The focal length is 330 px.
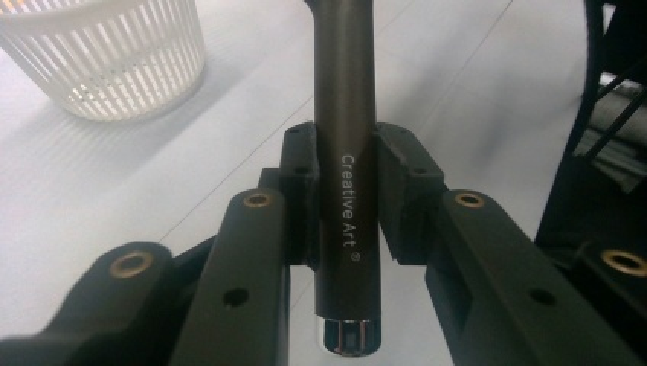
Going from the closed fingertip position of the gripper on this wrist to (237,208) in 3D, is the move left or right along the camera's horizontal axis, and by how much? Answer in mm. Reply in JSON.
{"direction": "left", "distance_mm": 25}

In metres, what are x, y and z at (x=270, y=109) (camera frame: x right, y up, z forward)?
(-0.044, 0.062, 0.276)

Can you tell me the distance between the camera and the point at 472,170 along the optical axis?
25.6cm

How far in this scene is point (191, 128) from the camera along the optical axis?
259mm

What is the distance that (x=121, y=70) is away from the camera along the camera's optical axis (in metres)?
0.218

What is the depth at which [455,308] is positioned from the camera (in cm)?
7.0

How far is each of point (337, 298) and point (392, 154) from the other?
4.4 cm

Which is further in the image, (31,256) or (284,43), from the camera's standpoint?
(284,43)

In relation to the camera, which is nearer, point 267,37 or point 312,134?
point 312,134

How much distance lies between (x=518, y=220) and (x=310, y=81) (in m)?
0.201

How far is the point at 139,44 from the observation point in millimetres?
215

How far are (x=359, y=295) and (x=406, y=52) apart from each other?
0.959ft

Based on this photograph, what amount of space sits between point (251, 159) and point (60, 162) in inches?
5.32

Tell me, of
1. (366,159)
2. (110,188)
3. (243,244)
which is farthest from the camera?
(110,188)

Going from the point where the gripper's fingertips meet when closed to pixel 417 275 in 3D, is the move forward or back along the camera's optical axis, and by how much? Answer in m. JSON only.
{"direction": "forward", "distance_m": 0.101}

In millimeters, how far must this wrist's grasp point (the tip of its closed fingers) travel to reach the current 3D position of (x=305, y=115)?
176

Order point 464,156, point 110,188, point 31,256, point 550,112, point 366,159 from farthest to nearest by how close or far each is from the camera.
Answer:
point 550,112, point 464,156, point 110,188, point 31,256, point 366,159

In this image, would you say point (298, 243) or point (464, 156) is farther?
point (464, 156)

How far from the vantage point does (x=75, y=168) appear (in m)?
0.233

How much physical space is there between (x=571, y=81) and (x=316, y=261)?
0.359 meters

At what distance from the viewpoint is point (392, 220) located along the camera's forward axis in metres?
0.090

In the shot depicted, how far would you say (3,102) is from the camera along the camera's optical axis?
0.853 ft

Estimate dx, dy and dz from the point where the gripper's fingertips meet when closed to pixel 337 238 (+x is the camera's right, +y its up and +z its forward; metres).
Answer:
(-0.001, -0.021, -0.011)

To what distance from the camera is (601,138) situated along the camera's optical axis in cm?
101.0

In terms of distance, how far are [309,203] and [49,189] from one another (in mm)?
230

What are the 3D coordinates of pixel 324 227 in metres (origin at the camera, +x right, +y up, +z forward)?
(0.000, -0.013, 0.098)

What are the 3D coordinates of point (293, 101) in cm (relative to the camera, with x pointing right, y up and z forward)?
(-2.5, 7.0, 28.2)
